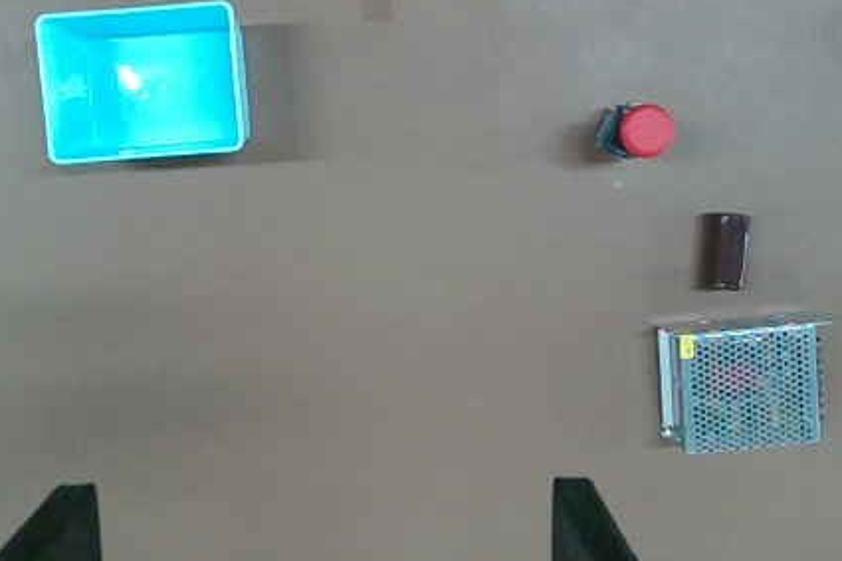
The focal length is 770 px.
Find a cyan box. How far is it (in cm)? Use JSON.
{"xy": [139, 82], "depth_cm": 61.9}
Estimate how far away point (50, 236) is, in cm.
63.0
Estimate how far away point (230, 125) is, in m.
0.622
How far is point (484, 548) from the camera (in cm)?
65.4
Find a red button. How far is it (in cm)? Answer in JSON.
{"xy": [644, 131], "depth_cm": 54.7}
